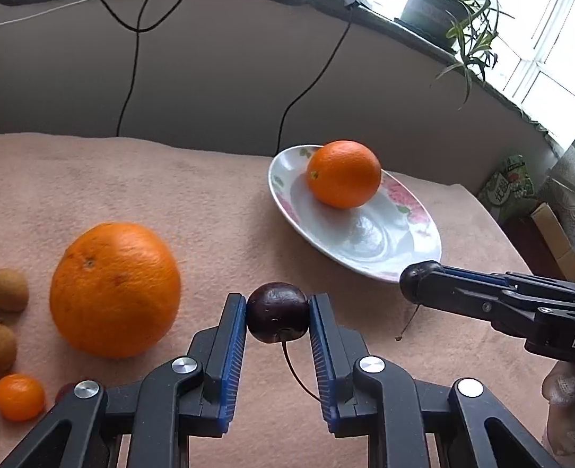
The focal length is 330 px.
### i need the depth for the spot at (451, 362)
About 23.2 centimeters

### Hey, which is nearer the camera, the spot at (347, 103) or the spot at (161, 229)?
The spot at (161, 229)

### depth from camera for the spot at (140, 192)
About 24.1 centimeters

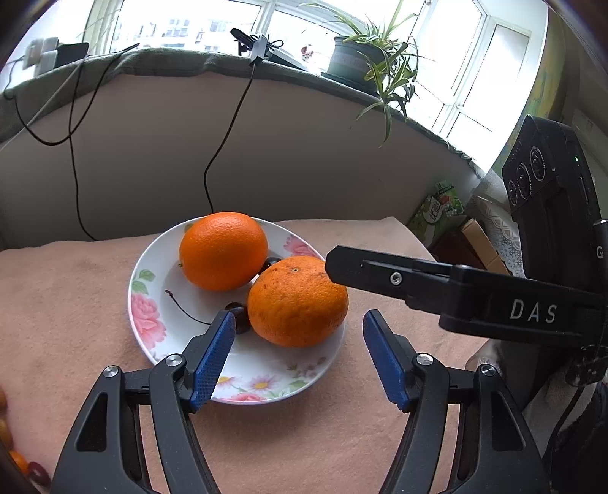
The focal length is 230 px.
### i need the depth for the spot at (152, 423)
About 10.4 centimeters

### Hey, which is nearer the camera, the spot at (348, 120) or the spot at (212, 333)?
The spot at (212, 333)

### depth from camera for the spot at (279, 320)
About 13.9 centimeters

